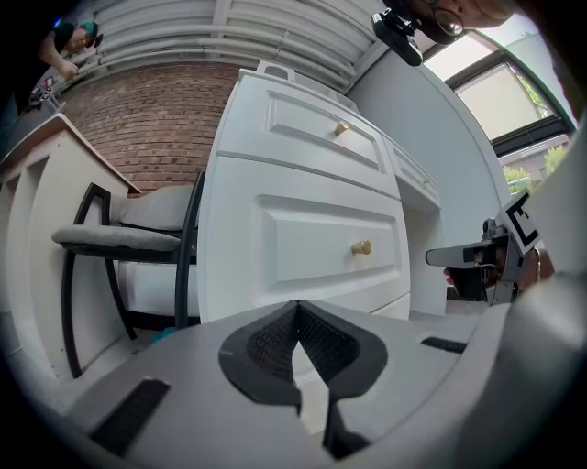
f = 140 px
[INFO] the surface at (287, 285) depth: 0.150 m
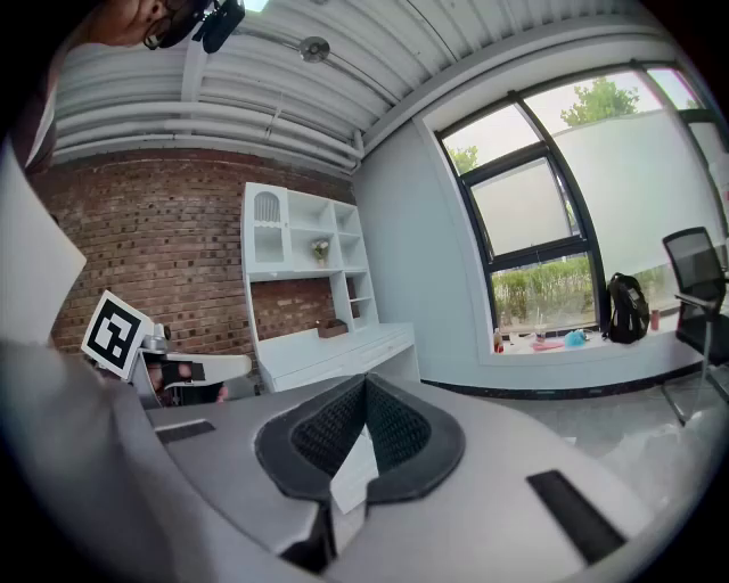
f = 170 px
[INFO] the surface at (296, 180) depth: 1.560 m
